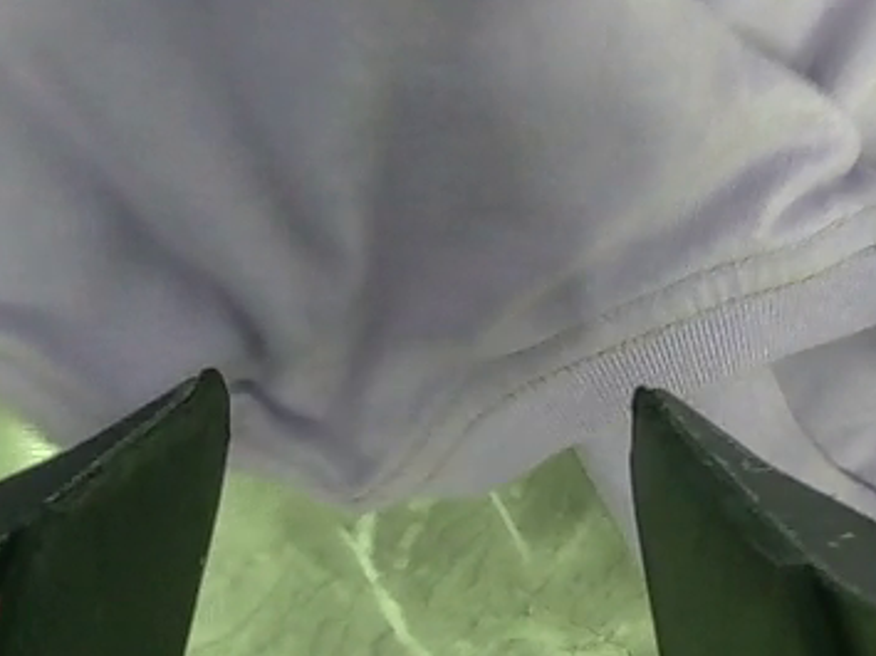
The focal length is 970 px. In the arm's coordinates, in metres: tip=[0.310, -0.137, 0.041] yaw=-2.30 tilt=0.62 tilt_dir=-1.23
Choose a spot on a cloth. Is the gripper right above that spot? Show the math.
Cloth: pixel (454, 68)
Spot straight below the gripper: (379, 335)
Error right in the picture: about 0.013 m
Error up in the picture: about 0.048 m
Picture right, in the arm's axes = (cos(yaw), sin(yaw)) = (cos(-2.30), sin(-2.30)) = (-0.666, -0.746)
Picture up, in the arm's axes = (-sin(yaw), cos(yaw)) = (0.746, -0.666)
Move = error right * picture right + error up * picture up = 0.013 * (-0.666, -0.746) + 0.048 * (0.746, -0.666) = (0.027, -0.042) m
Goal = tip + move = (0.310, -0.137) + (0.027, -0.042) = (0.337, -0.179) m
Distance to move = sqrt(0.027^2 + (-0.042)^2) = 0.050 m
Lined up (within 0.02 m)? 0.050 >= 0.02, so no
